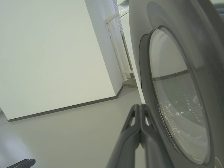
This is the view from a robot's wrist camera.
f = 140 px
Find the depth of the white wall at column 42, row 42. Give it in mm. 1506 mm.
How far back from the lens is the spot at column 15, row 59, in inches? 65.0 in.
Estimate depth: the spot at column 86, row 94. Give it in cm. 155.7 cm.
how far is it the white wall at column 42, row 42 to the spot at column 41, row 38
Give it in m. 0.036 m.
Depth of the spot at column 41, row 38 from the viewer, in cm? 149.4 cm.
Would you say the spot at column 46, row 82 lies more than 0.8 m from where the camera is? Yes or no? Yes.
